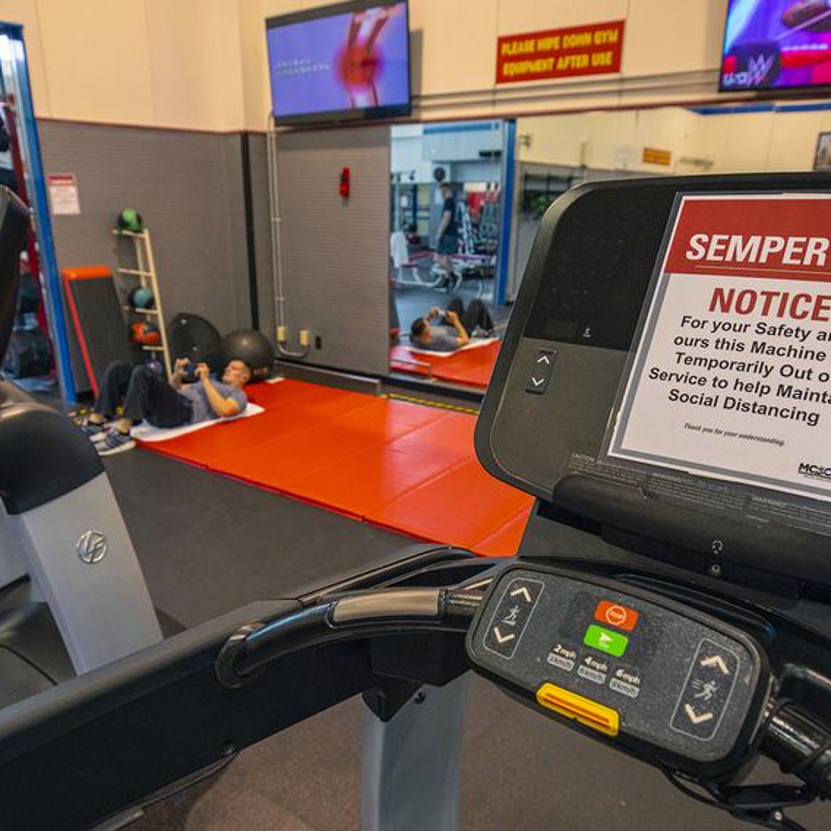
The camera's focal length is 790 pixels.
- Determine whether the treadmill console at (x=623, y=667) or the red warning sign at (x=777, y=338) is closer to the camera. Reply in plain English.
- Of the treadmill console at (x=623, y=667) and the red warning sign at (x=777, y=338), the one in front from the camera's view is the treadmill console.
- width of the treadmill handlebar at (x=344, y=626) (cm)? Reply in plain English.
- The treadmill handlebar at (x=344, y=626) is roughly 3.7cm across.
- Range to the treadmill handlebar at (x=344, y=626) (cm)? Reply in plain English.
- The camera sees the treadmill handlebar at (x=344, y=626) at a depth of 69.8cm.
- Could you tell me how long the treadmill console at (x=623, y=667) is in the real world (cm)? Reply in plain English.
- From one end to the other, the treadmill console at (x=623, y=667) is roughly 21.0cm.
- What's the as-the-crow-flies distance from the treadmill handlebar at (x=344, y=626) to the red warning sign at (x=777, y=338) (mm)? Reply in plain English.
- The real-world distance between the treadmill handlebar at (x=344, y=626) and the red warning sign at (x=777, y=338) is approximately 439mm.
